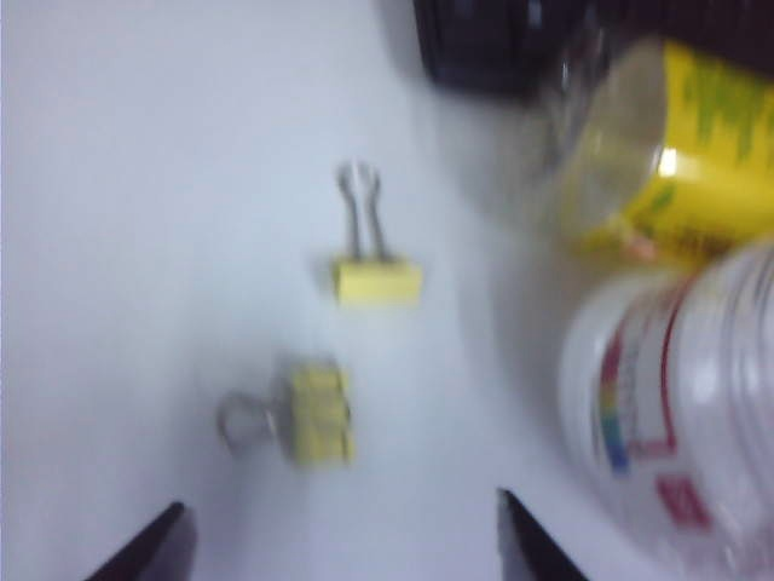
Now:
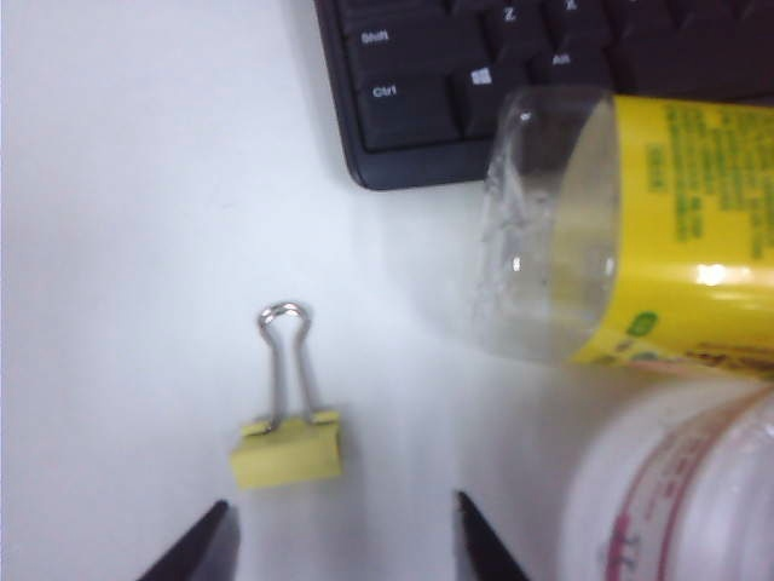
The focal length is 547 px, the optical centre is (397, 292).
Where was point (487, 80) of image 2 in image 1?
[538, 16]
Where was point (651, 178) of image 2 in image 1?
[685, 102]
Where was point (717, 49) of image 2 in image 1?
[689, 37]
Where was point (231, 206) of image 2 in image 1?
[308, 77]
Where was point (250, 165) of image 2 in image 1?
[324, 45]
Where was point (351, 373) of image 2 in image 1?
[413, 232]
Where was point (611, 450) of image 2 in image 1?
[593, 310]
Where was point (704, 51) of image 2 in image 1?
[681, 37]
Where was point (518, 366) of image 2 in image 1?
[534, 244]
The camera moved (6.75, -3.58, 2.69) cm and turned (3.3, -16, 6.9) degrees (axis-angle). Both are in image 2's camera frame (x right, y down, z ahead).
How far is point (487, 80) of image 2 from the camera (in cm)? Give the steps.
Match in image 1: (538, 16)
Lens distortion: small
With the camera's turn undone = (538, 16) rotated by (-3.3, 16, -6.9) degrees = (673, 1)
Shift in x = 673 - 487 = 186 px
Pixels from centre = 673 - 397 = 276 px
Depth = (focal length * move right - pixels from centre * move ahead) / shift = (547 * 6.75 - 276 * 2.69) / 186 = (3692.25 - 742.44) / 186 = 2949.81 / 186 = 15.9 cm
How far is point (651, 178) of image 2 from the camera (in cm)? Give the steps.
Match in image 1: (685, 102)
Lens distortion: small
With the camera's turn undone = (685, 102) rotated by (-3.3, 16, -6.9) degrees = (879, 51)
Shift in x = 879 - 651 = 228 px
Pixels from centre = 879 - 397 = 482 px
Depth = (focal length * move right - pixels from centre * move ahead) / shift = (547 * 6.75 - 482 * 2.69) / 228 = (3692.25 - 1296.58) / 228 = 2395.67 / 228 = 10.5 cm
